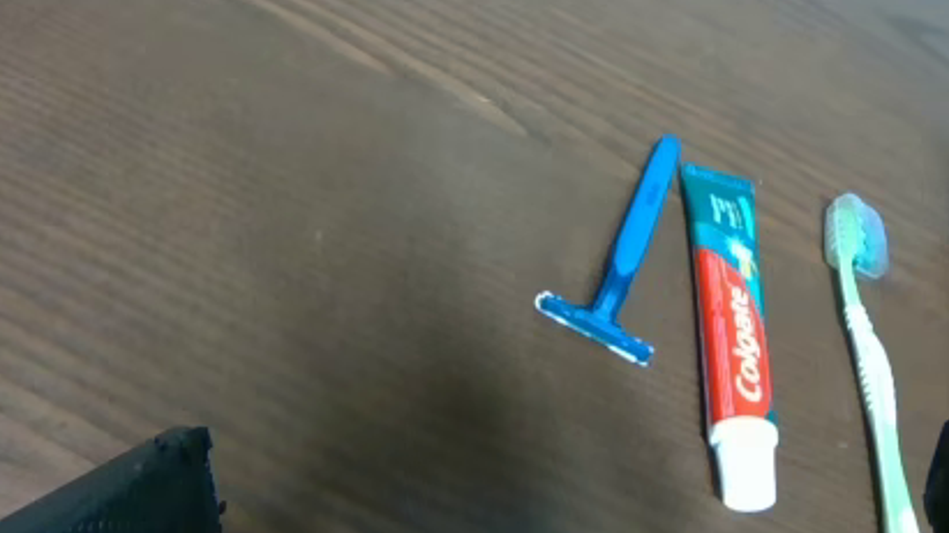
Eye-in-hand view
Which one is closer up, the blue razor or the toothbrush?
blue razor
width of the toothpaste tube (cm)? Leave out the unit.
2.1
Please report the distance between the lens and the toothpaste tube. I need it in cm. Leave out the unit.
31.9
